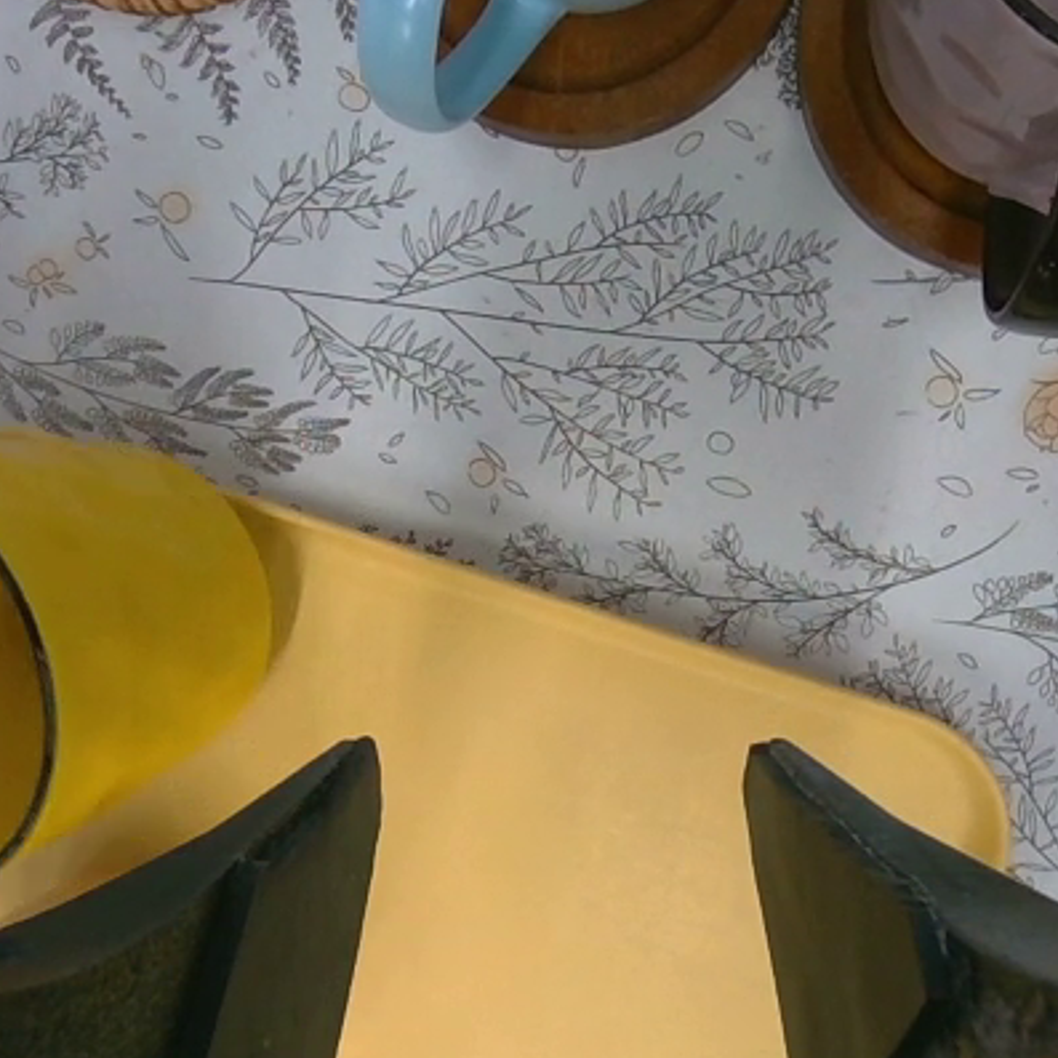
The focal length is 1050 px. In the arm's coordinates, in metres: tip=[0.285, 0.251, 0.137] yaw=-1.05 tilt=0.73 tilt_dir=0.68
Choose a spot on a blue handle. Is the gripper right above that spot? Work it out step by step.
Blue handle: at (430, 97)
Going straight down, the gripper lands at: (636, 635)
Offset right in the image ≈ -0.028 m
Offset up in the image ≈ 0.105 m
Image right, in the arm's axes = (cos(yaw), sin(yaw)) = (cos(-1.05), sin(-1.05)) = (0.498, -0.867)
Image up, in the arm's axes = (-sin(yaw), cos(yaw)) = (0.867, 0.498)
Move = offset right * image right + offset up * image up = -0.028 * (0.498, -0.867) + 0.105 * (0.867, 0.498) = (0.077, 0.077) m
Goal = tip + move = (0.285, 0.251) + (0.077, 0.077) = (0.362, 0.328) m
Length of the move = sqrt(0.077^2 + 0.077^2) = 0.109 m
Lined up (within 0.02 m)? 0.109 >= 0.02, so no
